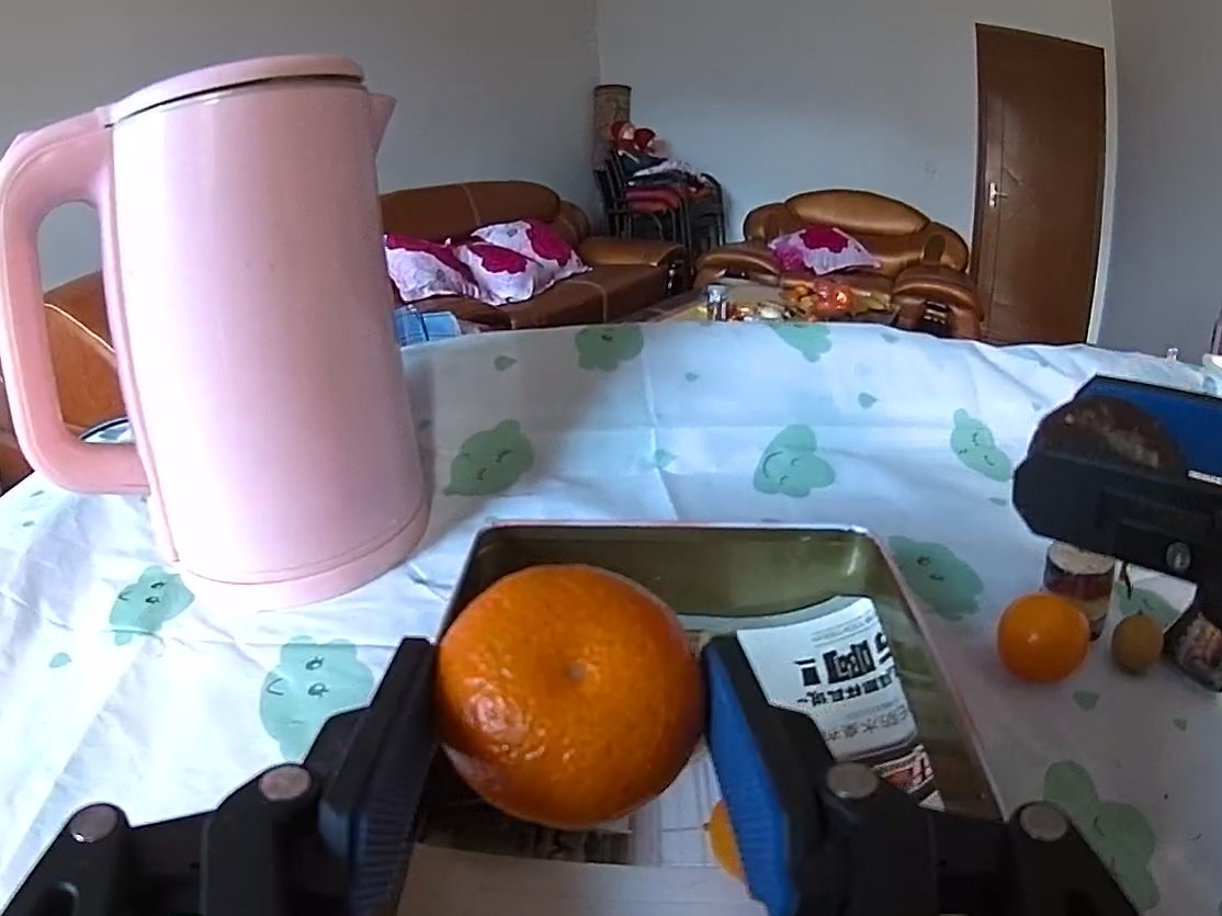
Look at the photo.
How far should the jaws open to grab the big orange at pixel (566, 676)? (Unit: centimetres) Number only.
4.3
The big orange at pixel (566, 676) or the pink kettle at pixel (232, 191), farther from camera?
pink kettle
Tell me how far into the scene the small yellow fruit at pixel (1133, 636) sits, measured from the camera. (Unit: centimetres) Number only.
19.9
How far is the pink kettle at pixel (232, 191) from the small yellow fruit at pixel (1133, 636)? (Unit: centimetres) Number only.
39.7
